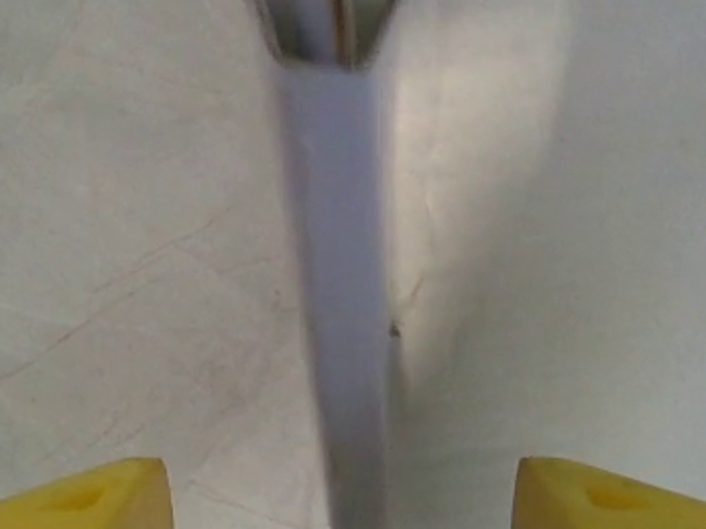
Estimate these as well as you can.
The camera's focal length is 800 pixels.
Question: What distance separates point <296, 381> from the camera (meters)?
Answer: 0.274m.

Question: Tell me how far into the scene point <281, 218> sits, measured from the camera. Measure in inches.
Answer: 11.0in.

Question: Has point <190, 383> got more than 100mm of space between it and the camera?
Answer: Yes.

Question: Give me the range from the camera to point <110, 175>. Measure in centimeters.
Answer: 25.9cm.

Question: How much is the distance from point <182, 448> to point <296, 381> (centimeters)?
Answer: 4.3cm.

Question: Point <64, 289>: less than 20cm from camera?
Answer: No.

